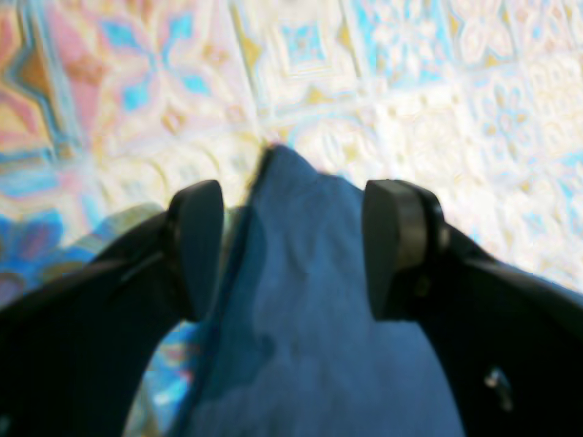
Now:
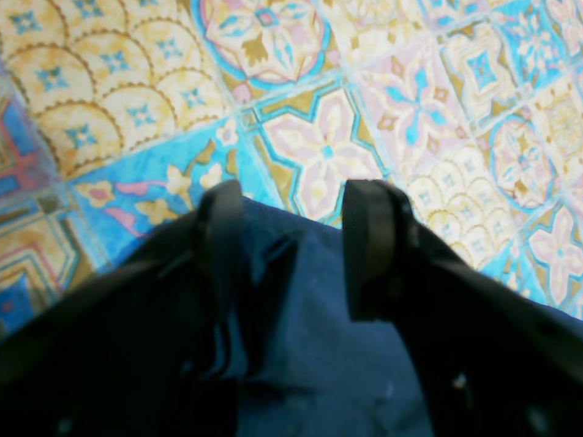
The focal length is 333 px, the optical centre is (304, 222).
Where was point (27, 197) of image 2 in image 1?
hidden
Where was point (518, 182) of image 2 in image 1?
hidden
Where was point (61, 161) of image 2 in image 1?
hidden
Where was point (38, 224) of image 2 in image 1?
hidden
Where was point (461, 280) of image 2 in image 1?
on the gripper
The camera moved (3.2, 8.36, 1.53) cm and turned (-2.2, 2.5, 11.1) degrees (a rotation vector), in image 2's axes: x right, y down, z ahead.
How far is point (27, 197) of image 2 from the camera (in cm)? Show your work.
Match in image 1: hidden, so can't triangulate
Estimated depth ≈ 14.3 cm
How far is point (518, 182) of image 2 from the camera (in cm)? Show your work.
Match in image 1: hidden, so can't triangulate
Estimated depth ≈ 28.4 cm
